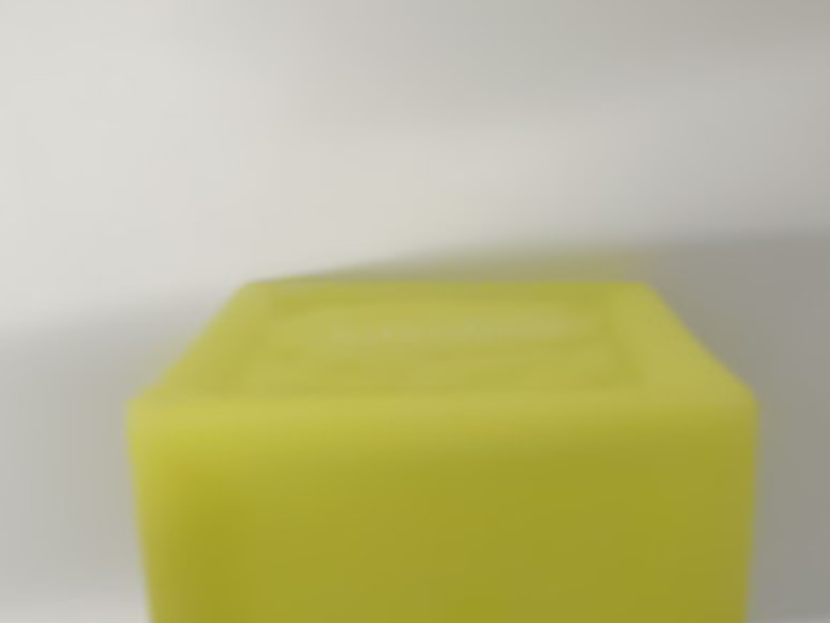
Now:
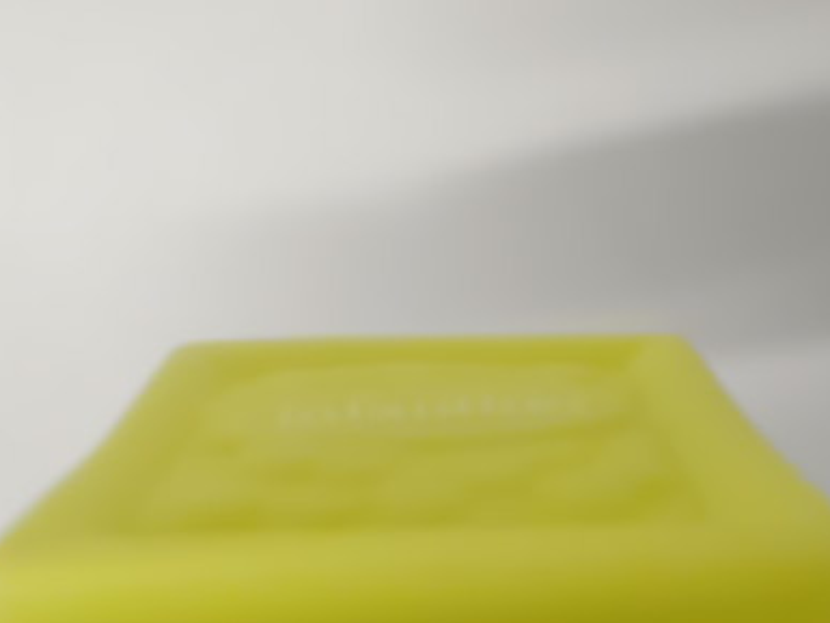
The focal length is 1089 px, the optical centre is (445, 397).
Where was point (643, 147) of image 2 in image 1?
[813, 214]
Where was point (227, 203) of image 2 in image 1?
[16, 317]
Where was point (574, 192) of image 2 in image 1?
[676, 298]
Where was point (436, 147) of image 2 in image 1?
[413, 213]
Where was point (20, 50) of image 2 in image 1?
out of view
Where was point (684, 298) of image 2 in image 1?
out of view
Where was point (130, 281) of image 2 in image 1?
out of view
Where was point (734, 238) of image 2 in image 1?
out of view
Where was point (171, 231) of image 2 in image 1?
out of view
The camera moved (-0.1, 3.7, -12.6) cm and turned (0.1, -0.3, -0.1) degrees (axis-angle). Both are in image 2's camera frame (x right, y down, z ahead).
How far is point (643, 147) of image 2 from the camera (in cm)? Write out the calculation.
Match in image 1: (813, 214)
Lens distortion: small
Corrected for the turn = (813, 214) rotated by (-0.1, 0.3, 0.1) degrees = (820, 216)
Disparity in x = 820 - 643 = 177 px
Pixels from centre = 820 - 445 = 375 px
Depth = (focal length * move right - pixels from centre * move ahead) / disparity = (1089 * (-0.1) - 375 * (-12.6)) / 177 = (-108.9 - (-4725)) / 177 = 4616.1 / 177 = 26.1 cm
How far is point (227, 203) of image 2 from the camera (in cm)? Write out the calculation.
Match in image 1: (16, 317)
Lens distortion: small
Corrected for the turn = (16, 317) rotated by (-0.1, 0.3, 0.1) degrees = (23, 318)
Disparity in x = 23 - 227 = -204 px
Pixels from centre = 23 - 445 = -422 px
Depth = (focal length * move right - pixels from centre * move ahead) / disparity = (1089 * (-0.1) - (-422) * (-12.6)) / (-204) = (-108.9 - 5317.2) / (-204) = -5426.1 / (-204) = 26.6 cm
